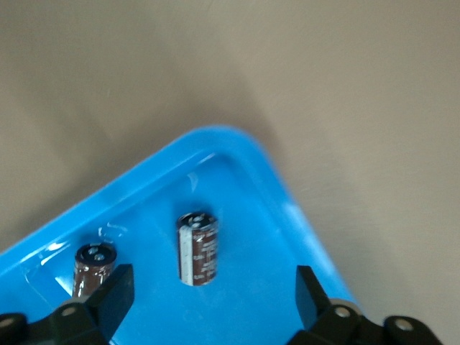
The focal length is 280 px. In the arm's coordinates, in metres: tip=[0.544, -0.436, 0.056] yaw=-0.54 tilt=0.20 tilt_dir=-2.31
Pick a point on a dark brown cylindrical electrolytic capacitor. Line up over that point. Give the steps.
Dark brown cylindrical electrolytic capacitor: pixel (197, 228)
Spot straight below the gripper: (222, 233)
Offset right in the picture ~ -0.017 m
Offset up in the picture ~ 0.011 m
Picture right, in the arm's axes = (cos(yaw), sin(yaw)) = (cos(-0.54), sin(-0.54)) = (0.858, -0.514)
Picture up, in the arm's axes = (-sin(yaw), cos(yaw)) = (0.514, 0.858)
Move = offset right * picture right + offset up * picture up = -0.017 * (0.858, -0.514) + 0.011 * (0.514, 0.858) = (-0.009, 0.018) m
New position = tip + move = (0.544, -0.436) + (-0.009, 0.018) = (0.535, -0.418) m
Distance to move = sqrt((-0.009)**2 + 0.018**2) = 0.02012 m
Lined up before moving (within 0.02 m)? 0.02012 >= 0.02, so no
